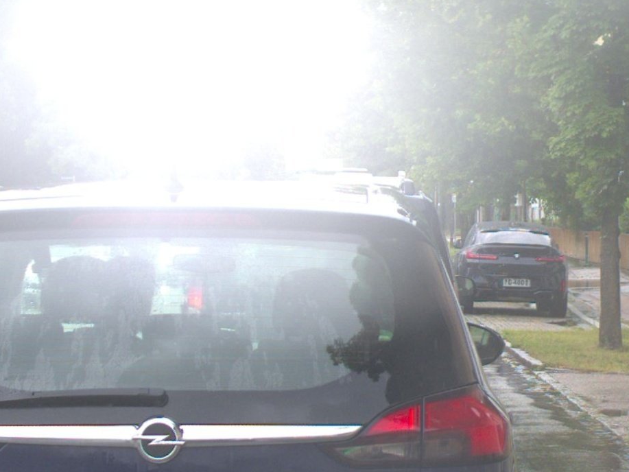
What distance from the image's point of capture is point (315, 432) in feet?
17.2

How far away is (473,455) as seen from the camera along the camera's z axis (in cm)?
549

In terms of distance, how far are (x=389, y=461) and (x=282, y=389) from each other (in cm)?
30

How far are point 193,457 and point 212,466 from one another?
50mm

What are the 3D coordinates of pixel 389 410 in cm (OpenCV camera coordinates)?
(17, 39, 534)

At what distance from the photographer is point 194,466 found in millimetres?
5300

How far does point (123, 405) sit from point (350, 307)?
57 centimetres

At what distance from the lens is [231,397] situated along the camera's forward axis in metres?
5.34

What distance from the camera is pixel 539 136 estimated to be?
5190 centimetres

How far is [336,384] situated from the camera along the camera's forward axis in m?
5.34

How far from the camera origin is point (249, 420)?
5.34 m

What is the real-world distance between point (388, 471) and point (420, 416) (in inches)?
5.9

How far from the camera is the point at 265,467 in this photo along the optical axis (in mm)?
5314

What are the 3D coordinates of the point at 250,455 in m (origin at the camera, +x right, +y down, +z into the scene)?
(-0.15, 0.50, 5.35)

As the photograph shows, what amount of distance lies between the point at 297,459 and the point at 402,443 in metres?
0.25

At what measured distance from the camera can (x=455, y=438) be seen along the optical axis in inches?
216

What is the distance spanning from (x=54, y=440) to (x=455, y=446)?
926mm

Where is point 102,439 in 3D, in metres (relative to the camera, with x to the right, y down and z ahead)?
(-0.48, 0.45, 5.30)
